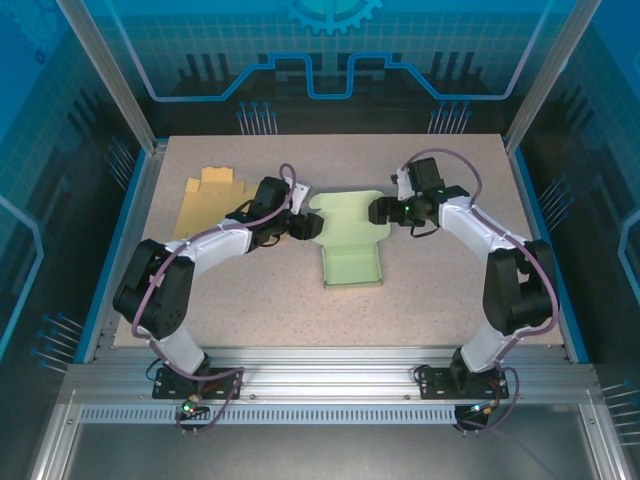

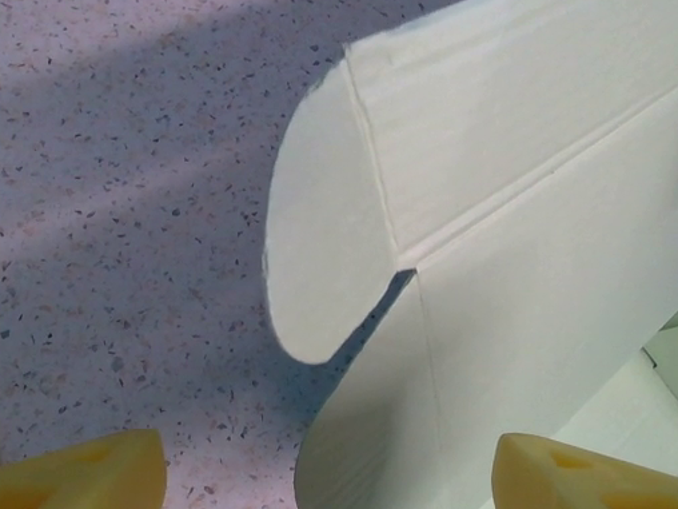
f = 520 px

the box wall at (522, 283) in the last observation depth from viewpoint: 119 millimeters
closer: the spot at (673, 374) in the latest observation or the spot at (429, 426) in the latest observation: The spot at (429, 426) in the latest observation
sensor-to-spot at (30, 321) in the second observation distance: 178 millimeters
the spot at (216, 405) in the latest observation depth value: 185 millimeters
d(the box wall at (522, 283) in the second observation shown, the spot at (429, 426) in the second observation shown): 39 millimeters
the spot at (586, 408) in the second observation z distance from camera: 224 millimeters
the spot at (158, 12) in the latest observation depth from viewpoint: 238 millimeters
